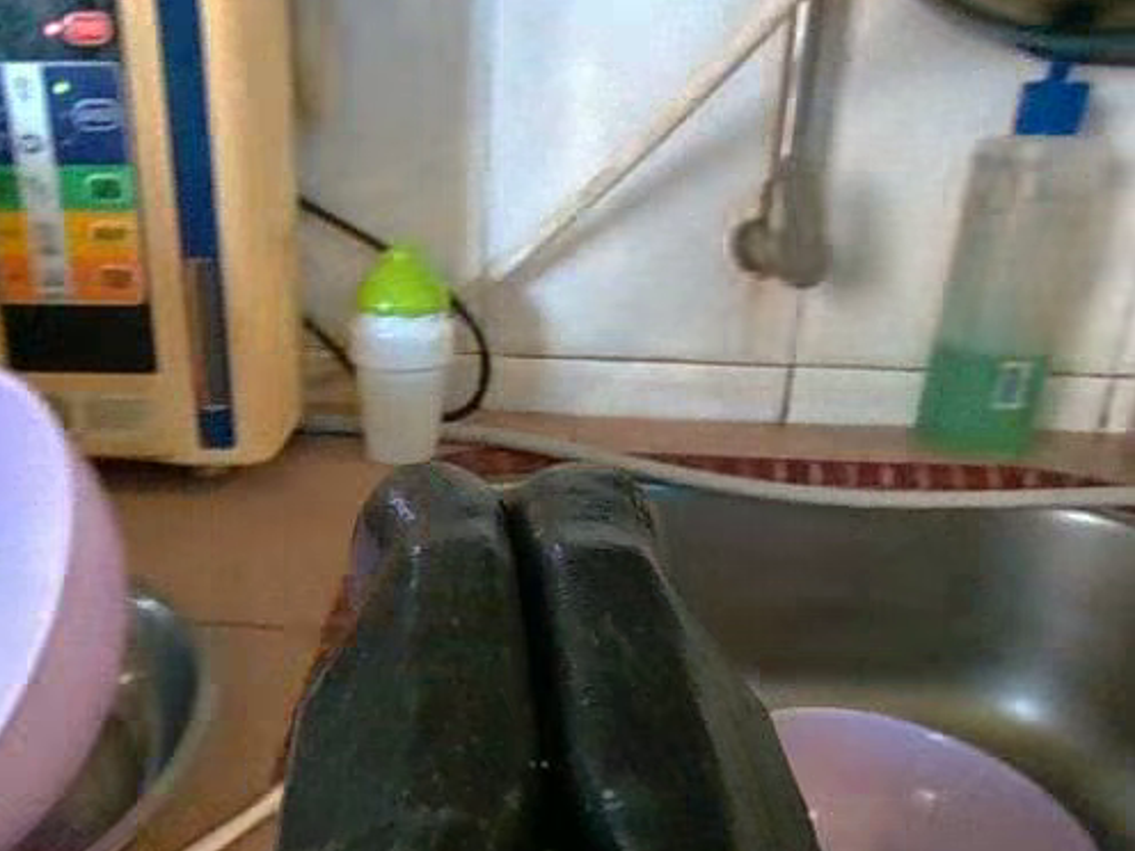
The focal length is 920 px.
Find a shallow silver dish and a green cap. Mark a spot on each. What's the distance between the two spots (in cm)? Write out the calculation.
Shallow silver dish: at (145, 751), depth: about 24.1 cm
Green cap: at (403, 282), depth: about 45.6 cm
Offset across the image: about 17.8 cm
Depth offset = 45.6 - 24.1 = 21.5 cm
Distance = sqrt(offset across the image^2 + depth offset^2) = sqrt(17.8^2 + 21.5^2) = 27.9 cm
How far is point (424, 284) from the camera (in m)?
0.46
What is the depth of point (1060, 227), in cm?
46.7
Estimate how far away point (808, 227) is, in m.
0.46
